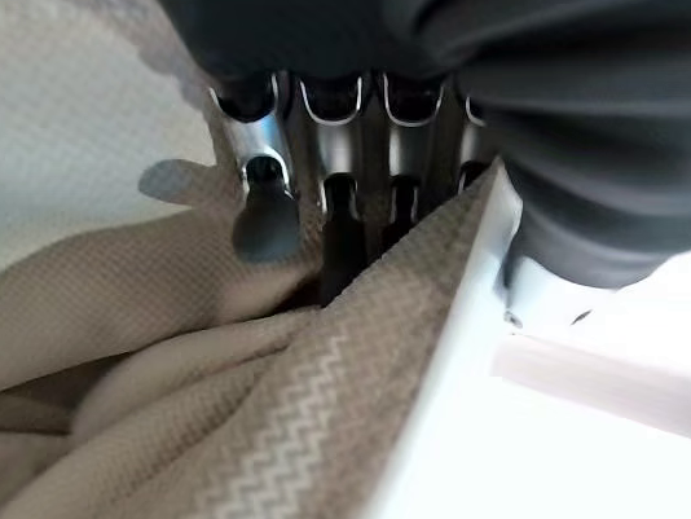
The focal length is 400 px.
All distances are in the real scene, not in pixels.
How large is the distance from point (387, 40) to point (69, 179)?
0.340ft

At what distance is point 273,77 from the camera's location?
90 millimetres

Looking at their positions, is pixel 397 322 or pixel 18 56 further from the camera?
pixel 18 56

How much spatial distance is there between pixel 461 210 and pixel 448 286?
0.062ft

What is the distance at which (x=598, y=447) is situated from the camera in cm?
17.3

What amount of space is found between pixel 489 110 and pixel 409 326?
41 millimetres

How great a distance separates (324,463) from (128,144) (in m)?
0.108

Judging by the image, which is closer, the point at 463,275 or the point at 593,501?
the point at 463,275

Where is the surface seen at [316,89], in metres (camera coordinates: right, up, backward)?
(-0.006, 0.037, -0.093)

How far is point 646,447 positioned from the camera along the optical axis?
172mm

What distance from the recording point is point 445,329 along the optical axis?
7.5 cm

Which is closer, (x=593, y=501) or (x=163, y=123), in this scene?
(x=163, y=123)

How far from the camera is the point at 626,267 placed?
0.067 meters

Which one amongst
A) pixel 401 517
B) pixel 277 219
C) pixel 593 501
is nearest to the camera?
pixel 401 517

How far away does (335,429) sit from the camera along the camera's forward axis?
0.229 ft

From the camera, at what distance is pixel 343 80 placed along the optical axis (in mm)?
92

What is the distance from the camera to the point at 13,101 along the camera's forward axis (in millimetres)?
117

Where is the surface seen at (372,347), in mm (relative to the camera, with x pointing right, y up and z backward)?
(5, -17, -78)

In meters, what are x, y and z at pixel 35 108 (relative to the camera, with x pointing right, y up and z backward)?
(-0.087, 0.042, -0.118)

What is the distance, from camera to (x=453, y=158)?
102 mm

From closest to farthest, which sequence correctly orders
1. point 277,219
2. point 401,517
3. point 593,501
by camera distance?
1. point 401,517
2. point 277,219
3. point 593,501

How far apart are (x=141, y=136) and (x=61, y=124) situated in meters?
0.022

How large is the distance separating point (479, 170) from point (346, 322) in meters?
0.052
